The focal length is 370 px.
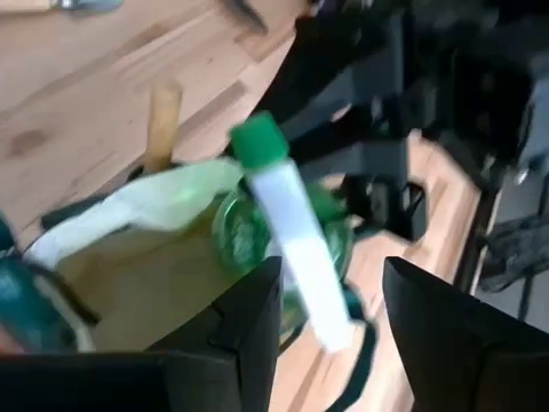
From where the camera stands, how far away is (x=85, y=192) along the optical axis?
33.7 centimetres

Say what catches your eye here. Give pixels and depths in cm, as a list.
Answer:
- bottle (292, 229): 11.7 cm

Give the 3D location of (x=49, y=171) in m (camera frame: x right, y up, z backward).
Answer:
(-0.190, 0.030, -0.329)

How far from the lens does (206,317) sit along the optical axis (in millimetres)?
69

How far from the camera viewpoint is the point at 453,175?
1.984ft

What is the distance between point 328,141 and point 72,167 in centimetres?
26.3

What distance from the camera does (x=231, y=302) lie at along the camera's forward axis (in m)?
0.074

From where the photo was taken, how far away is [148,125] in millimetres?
384

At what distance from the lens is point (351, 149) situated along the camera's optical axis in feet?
0.547

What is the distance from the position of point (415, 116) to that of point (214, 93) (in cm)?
30.8

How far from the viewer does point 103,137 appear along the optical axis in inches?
14.15

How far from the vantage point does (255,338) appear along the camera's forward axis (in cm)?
6.8

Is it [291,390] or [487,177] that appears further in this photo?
[487,177]

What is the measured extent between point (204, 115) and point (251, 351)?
1.255 ft

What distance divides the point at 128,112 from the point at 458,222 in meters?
0.490

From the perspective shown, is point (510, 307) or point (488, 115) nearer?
point (488, 115)

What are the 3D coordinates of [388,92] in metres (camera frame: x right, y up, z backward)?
(0.049, 0.049, -0.156)

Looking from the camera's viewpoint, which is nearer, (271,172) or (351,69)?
(271,172)
